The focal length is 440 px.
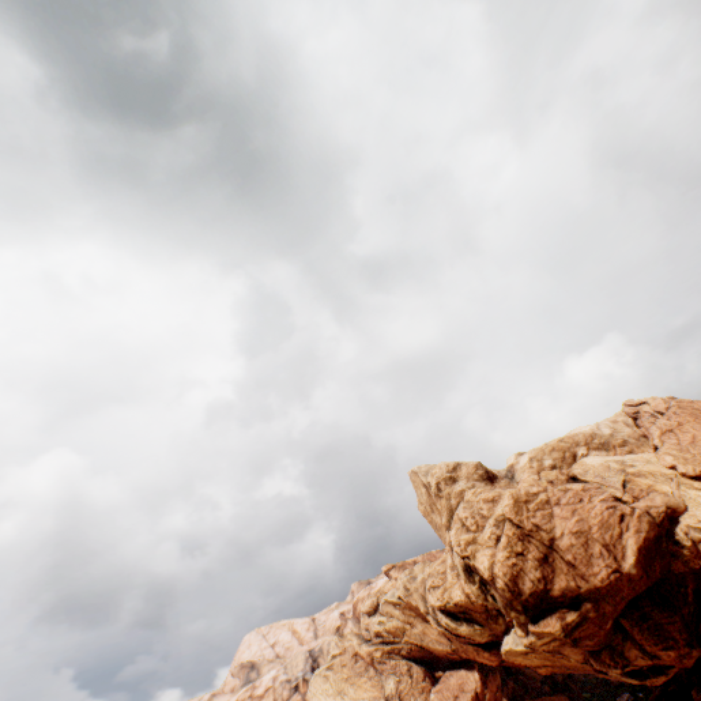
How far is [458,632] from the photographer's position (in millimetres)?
66929

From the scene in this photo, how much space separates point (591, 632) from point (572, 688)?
4303 cm

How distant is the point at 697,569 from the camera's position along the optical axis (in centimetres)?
4781

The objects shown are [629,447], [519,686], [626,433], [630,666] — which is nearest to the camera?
[630,666]

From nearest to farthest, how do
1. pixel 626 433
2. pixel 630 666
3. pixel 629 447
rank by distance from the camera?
pixel 630 666
pixel 629 447
pixel 626 433

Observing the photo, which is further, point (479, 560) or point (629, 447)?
point (629, 447)

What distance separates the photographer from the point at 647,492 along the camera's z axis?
5055 centimetres

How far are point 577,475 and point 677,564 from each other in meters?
13.5

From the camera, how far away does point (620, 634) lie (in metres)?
48.9

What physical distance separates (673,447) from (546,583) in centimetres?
2589

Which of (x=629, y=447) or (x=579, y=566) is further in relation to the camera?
(x=629, y=447)

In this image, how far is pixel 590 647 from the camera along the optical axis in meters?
48.4

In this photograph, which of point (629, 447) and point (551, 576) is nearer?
point (551, 576)

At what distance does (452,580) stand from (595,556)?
30.1 meters

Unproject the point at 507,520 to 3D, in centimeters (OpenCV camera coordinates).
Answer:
(1875, 2025, 5002)

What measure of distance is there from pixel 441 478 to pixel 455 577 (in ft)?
62.2

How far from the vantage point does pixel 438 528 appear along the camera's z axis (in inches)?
2674

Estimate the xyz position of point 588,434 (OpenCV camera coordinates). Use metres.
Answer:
(36.30, 12.98, 63.18)

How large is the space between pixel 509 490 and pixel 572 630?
15928 millimetres

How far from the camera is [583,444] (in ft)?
203

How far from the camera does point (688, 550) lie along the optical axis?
44809mm

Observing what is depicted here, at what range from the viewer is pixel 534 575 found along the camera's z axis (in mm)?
46092

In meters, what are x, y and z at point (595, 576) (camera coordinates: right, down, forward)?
(26.02, 23.95, 43.92)
